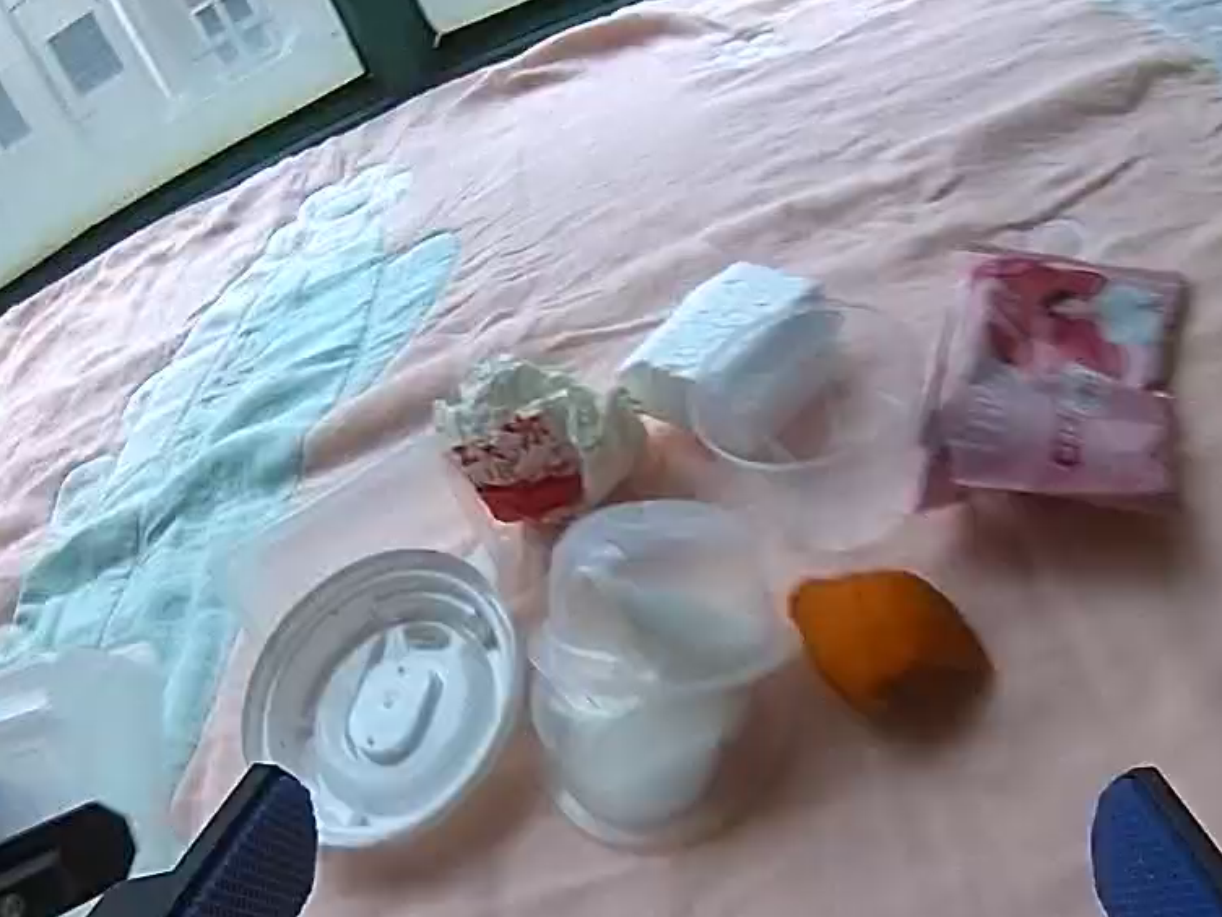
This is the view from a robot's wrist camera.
Input: Drawing a vertical divider line midway between the orange peel at <884, 636> and the round white lid at <389, 693>, which side of it is the round white lid at <389, 693> on, left or right? Return JSON.
Output: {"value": "left"}
Input: Which way should the camera turn, right or left, for the pink packet at <1055, 392> to leave the frame before whatever is at the centre of the current view does? Return JSON.
Output: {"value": "left"}
Input: In a mirrored copy of this image, which would be further right, the round white lid at <389, 693> or the orange peel at <884, 636>? Return JSON.
Output: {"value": "the round white lid"}
Input: Treating the picture as a map oriented with north at the top, which is further south: the pink packet at <1055, 392> or the orange peel at <884, 636>? Return JSON.
Output: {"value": "the orange peel"}
Input: If each half of the frame held a separate inventory, which half's inventory, left or right, would contain the pink packet at <1055, 392>? Return JSON.
Output: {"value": "right"}
